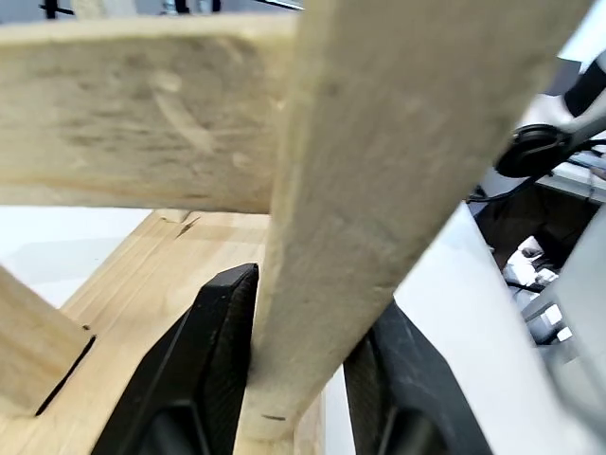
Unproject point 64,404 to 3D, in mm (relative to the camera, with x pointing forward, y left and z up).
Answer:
(140, 117, -76)

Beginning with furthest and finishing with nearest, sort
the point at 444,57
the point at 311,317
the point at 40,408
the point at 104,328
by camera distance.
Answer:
the point at 104,328 > the point at 40,408 > the point at 311,317 > the point at 444,57

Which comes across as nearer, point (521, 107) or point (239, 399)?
point (521, 107)

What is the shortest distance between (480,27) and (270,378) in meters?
0.077

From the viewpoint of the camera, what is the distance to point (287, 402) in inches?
3.45

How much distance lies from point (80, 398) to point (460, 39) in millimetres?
197

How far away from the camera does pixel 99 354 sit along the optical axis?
163mm

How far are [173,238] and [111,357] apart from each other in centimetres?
11.1

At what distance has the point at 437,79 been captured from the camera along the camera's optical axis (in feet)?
0.095

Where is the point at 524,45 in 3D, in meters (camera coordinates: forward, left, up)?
(0.027, -0.021, 0.019)

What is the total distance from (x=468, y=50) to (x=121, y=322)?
0.695ft

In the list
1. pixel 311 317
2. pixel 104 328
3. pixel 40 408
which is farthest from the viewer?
pixel 104 328

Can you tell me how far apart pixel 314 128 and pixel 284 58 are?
12 mm

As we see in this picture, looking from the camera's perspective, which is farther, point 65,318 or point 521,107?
point 65,318

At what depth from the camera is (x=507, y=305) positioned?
29.6 cm

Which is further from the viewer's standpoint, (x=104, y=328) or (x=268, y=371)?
(x=104, y=328)

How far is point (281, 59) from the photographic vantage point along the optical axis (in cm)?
3.7

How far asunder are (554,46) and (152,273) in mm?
236

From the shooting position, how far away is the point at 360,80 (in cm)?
2.9

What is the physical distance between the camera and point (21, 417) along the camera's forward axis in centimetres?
13.2

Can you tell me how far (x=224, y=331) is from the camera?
0.062 metres

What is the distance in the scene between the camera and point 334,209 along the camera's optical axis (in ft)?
0.133

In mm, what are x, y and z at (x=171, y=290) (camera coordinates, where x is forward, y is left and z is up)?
(207, 94, -30)
